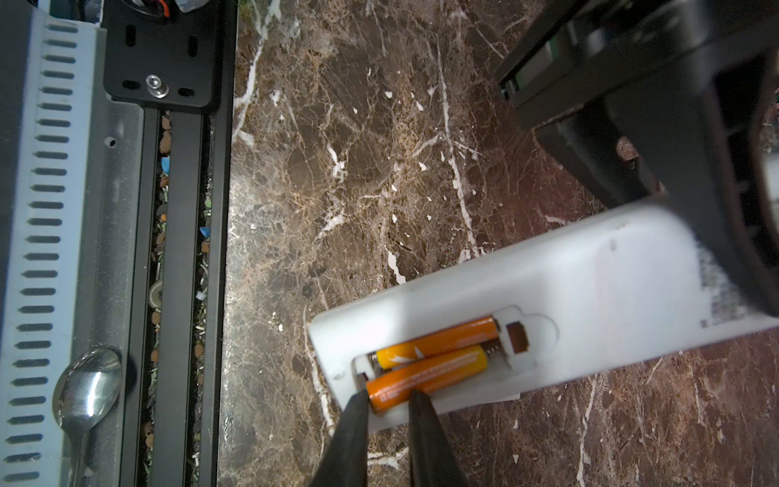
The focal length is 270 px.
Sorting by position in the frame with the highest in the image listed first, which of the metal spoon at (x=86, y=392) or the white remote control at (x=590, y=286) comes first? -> The white remote control.
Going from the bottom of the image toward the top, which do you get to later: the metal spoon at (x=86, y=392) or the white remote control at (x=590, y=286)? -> The white remote control.
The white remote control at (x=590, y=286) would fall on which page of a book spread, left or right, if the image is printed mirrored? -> Left.
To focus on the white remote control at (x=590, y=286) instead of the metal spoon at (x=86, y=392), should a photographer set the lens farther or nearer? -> Nearer.
